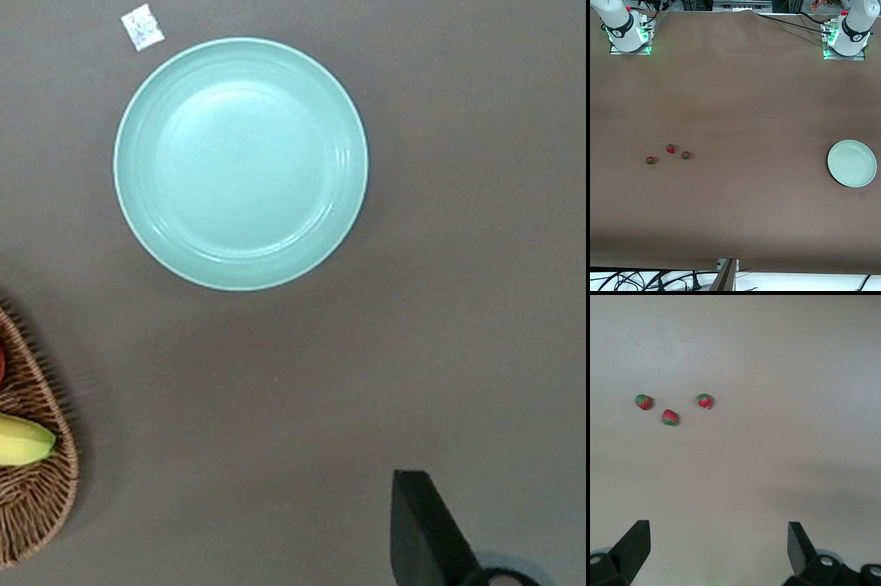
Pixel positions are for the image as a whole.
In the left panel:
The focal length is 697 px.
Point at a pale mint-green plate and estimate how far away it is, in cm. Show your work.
Location: (241, 162)
Edge pixels: (113, 164), (368, 164)
Size in the image = 368 - 113 = 255 px
True size ≈ 19.8 cm
Distance = focal length × true size / size in the image = 697 × 19.8 / 255 = 54.1 cm
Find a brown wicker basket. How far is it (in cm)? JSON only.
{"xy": [40, 476], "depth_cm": 60.0}
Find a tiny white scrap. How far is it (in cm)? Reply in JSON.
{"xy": [144, 25], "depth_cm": 54.5}
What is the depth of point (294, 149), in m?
0.56
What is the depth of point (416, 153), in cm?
56.3
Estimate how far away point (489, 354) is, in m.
0.59
